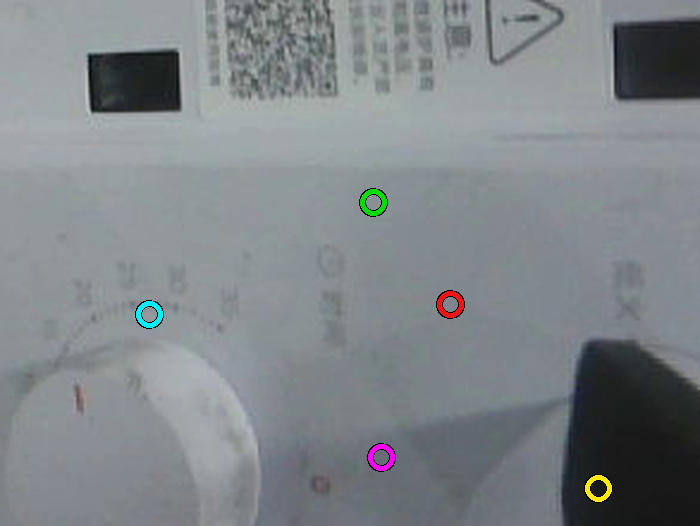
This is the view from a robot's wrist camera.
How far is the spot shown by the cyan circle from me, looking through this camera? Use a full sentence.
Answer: Relative to the camera, the spot shown by the cyan circle sits at a depth of 19.1 centimeters.
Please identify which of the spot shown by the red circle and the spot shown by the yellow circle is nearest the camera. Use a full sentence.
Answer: Of the two, the spot shown by the red circle and the spot shown by the yellow circle, the one nearest the camera is the spot shown by the yellow circle.
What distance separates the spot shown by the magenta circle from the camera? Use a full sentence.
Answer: The camera is separated from the spot shown by the magenta circle by 17.7 centimeters.
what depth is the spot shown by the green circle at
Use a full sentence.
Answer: The spot shown by the green circle lies at roughly 17.1 centimeters from the camera.
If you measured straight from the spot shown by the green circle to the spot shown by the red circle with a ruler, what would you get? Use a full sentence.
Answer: The straight-line distance between the spot shown by the green circle and the spot shown by the red circle is 1.8 centimeters.
